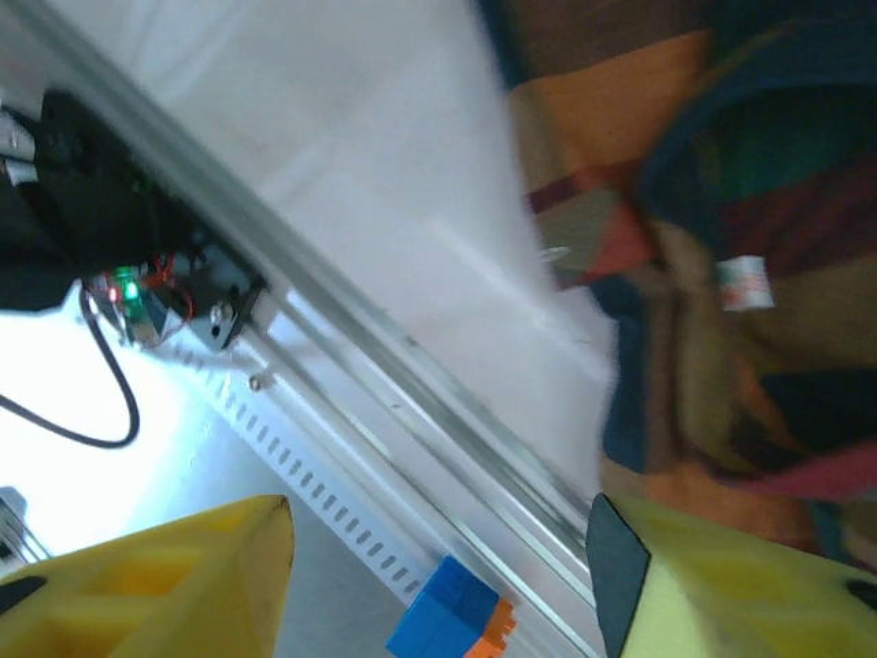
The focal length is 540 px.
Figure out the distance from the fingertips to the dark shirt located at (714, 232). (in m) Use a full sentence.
Distance from the claw tips to the dark shirt located at (714, 232) is estimated at 0.144 metres.
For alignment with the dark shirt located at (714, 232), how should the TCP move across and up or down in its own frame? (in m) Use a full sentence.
To center the dark shirt located at (714, 232) on the tool axis, the gripper moves 0.092 metres right and 0.020 metres up.
